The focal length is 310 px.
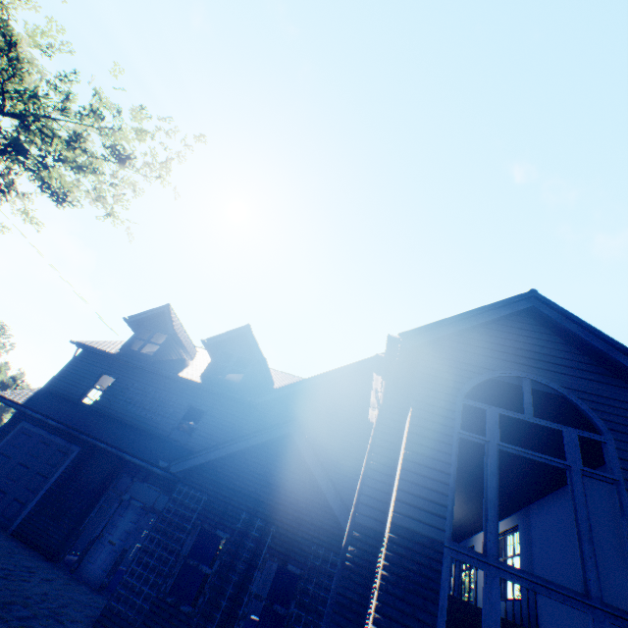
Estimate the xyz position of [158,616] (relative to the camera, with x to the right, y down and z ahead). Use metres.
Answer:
(-3.49, 6.79, 7.05)

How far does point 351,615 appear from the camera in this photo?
16.5 feet

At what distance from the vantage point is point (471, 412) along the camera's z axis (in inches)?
300

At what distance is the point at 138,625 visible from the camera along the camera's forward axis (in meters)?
6.97

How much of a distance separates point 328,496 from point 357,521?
225 centimetres

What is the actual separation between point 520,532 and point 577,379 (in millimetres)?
7370

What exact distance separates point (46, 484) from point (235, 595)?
9.27m

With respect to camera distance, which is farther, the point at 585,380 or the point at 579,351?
the point at 579,351

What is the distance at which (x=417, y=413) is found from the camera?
5.99 meters

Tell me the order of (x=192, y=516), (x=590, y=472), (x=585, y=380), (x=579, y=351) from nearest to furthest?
(x=590, y=472), (x=585, y=380), (x=579, y=351), (x=192, y=516)

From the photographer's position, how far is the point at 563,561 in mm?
7836

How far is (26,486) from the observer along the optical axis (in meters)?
11.7

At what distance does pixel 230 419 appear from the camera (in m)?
12.8

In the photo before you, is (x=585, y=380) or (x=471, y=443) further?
(x=471, y=443)

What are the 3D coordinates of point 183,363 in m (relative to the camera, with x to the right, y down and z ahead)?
(-6.77, 2.58, 16.36)

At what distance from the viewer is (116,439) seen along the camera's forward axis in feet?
37.9

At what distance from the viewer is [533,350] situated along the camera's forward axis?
6.71 m

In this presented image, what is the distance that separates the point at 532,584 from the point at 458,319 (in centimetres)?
430

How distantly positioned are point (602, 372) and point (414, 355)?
11.8 ft

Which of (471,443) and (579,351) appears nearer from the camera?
(579,351)

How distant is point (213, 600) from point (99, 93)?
23.1 m

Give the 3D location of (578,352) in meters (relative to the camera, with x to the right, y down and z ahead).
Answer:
(5.56, 0.81, 6.60)

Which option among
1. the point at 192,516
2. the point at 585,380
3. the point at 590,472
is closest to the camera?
the point at 590,472
